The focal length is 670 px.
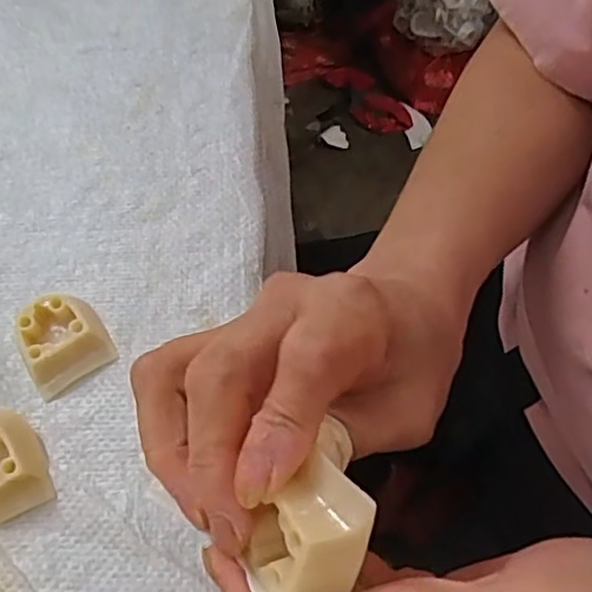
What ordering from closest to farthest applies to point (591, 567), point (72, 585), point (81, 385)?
point (591, 567) < point (72, 585) < point (81, 385)

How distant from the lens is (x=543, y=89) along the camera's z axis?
30.9 centimetres

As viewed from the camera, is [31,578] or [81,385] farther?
[81,385]

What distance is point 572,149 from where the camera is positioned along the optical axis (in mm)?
317

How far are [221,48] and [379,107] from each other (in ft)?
3.22

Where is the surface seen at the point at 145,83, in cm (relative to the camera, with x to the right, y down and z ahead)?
(-8.9, -12.6, 38.9)

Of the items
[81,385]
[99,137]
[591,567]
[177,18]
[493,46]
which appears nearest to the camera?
[591,567]

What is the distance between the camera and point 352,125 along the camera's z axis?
4.308 ft

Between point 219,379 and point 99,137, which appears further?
point 99,137

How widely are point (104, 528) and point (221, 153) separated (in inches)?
7.86

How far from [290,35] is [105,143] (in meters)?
1.04

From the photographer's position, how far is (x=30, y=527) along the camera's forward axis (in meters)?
0.27

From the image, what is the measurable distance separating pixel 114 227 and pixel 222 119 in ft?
0.29

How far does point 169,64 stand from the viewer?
0.40 m

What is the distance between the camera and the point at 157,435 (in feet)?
0.63

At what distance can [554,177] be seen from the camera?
12.47 inches

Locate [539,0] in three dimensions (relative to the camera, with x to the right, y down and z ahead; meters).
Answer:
(0.110, -0.133, 0.301)

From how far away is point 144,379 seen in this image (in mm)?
195

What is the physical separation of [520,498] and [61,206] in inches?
12.50

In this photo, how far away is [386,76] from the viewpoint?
1344mm

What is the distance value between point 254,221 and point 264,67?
0.14 meters

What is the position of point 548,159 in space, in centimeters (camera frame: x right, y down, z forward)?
(11.5, -6.2, 30.8)

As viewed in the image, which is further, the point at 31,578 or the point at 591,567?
the point at 31,578
